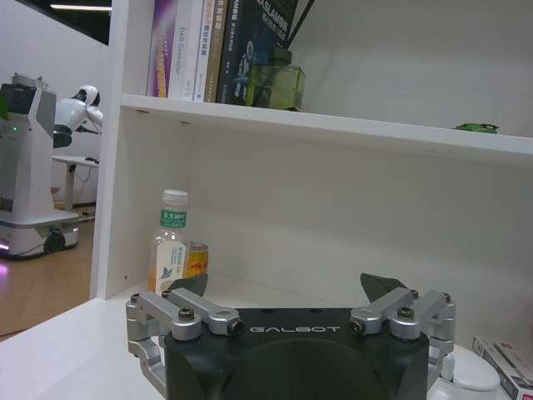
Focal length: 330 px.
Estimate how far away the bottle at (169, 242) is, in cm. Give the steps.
Physical size ≈ 5.4 cm
Edges: (152, 240), (186, 244)
Size in pixels = √((186 - 152)² + (244 - 240)²) = 34 px
Depth = focal length · physical size / size in pixels = 330 · 5.4 / 34 = 52.4 cm
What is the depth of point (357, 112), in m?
0.639
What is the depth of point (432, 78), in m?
0.596
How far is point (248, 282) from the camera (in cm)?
72.6
